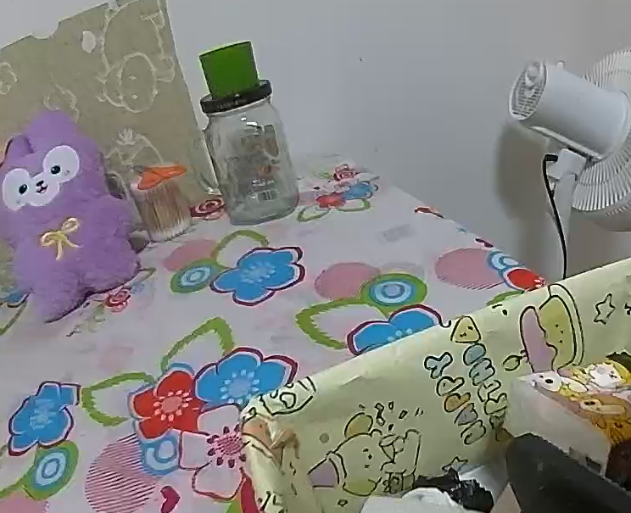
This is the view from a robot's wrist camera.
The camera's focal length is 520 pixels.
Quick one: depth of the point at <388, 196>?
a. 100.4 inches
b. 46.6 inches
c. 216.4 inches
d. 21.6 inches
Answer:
d
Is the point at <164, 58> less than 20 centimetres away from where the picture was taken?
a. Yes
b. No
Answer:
b
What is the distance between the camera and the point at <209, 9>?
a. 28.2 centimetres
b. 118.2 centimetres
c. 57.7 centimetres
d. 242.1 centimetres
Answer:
c
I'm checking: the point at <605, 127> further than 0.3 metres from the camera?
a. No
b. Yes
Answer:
b
